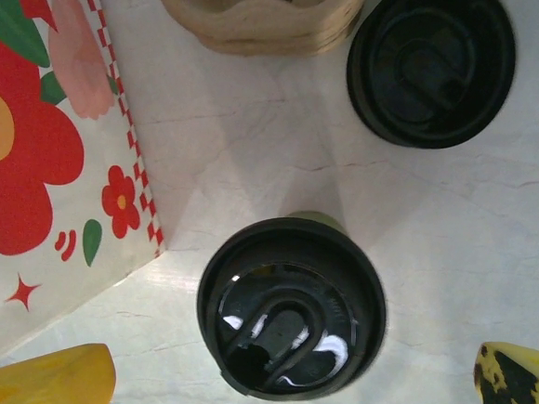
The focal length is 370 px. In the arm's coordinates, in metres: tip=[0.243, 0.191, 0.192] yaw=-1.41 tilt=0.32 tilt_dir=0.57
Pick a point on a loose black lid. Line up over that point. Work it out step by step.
Loose black lid: pixel (429, 70)
Where the gripper would land: (311, 284)
Gap right in the picture ≈ 0.063 m
Gap up in the picture ≈ 0.103 m
Picture right, in the arm's axes = (cos(yaw), sin(yaw)) = (cos(-1.41), sin(-1.41)) = (0.160, -0.987)
Picture up, in the arm's axes = (-sin(yaw), cos(yaw)) = (0.987, 0.160)
Move = gap right * picture right + gap up * picture up = 0.063 * (0.160, -0.987) + 0.103 * (0.987, 0.160) = (0.112, -0.046) m
Target = tip + move = (0.243, 0.191) + (0.112, -0.046) = (0.355, 0.145) m
Distance to move = sqrt(0.112^2 + (-0.046)^2) = 0.121 m
Lined up before the move (within 0.02 m)? 0.121 >= 0.02, so no
